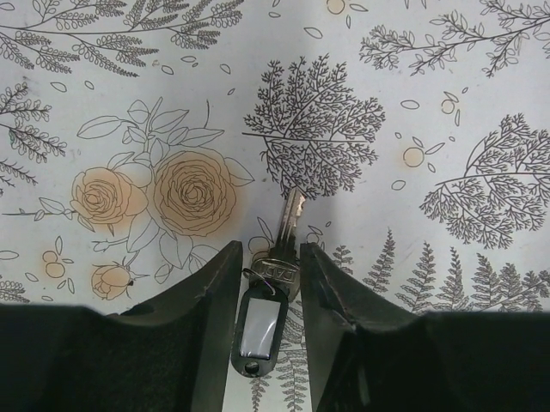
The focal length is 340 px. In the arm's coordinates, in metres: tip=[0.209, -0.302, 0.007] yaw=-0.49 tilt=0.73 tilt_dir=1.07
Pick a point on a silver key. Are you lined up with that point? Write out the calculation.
Silver key: at (279, 269)
Going straight down, the gripper lands at: (268, 250)
Error right in the picture ~ 0.006 m
Error up in the picture ~ -0.008 m
Picture right, in the arm's axes = (cos(yaw), sin(yaw)) = (cos(-0.49), sin(-0.49)) = (0.882, -0.471)
Picture up, in the arm's axes = (-sin(yaw), cos(yaw)) = (0.471, 0.882)
Move = error right * picture right + error up * picture up = 0.006 * (0.882, -0.471) + (-0.008) * (0.471, 0.882) = (0.002, -0.010) m
Target = tip + move = (0.209, -0.302) + (0.002, -0.010) = (0.211, -0.312) m
Length of the move = sqrt(0.002**2 + (-0.010)**2) = 0.010 m
Lined up (within 0.02 m)? 0.010 < 0.02, so yes
